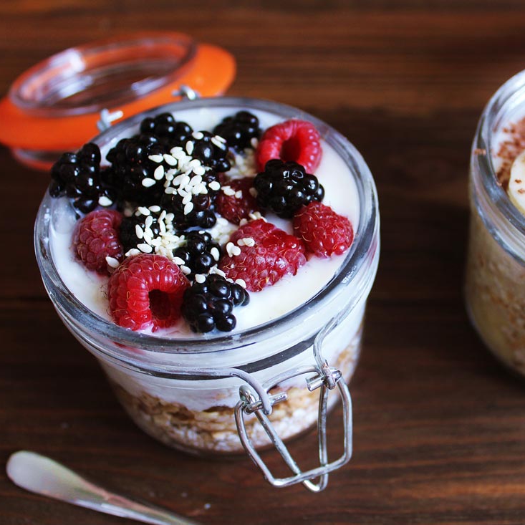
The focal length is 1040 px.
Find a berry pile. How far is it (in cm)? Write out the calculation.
Pixel: (198, 218)
Edge pixels: (73, 236), (321, 198)
Span in the image = sqrt((321 - 73)^2 + (236 - 198)^2) = 251 px
Physical span ≈ 6.8 cm
Distance from the camera = focal length * physical span / span in the image = 1040 * 6.8 / 251 = 28.2 cm
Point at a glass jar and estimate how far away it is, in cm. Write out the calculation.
Pixel: (246, 359)
Edge pixels: (142, 425), (374, 211)
Span in the image = sqrt((374 - 142)^2 + (425 - 211)^2) = 316 px
Physical span ≈ 8.5 cm
Distance from the camera = focal length * physical span / span in the image = 1040 * 8.5 / 316 = 28.0 cm
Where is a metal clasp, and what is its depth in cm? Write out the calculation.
Pixel: (312, 382)
Edge pixels: (281, 486), (349, 305)
Span in the image = sqrt((349 - 281)^2 + (486 - 305)^2) = 193 px
Physical span ≈ 5.0 cm
Distance from the camera = focal length * physical span / span in the image = 1040 * 5.0 / 193 = 26.9 cm
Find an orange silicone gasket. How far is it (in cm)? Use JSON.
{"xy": [84, 127], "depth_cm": 35.9}
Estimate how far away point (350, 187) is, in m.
0.30
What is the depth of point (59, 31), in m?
0.44
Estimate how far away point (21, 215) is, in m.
0.37
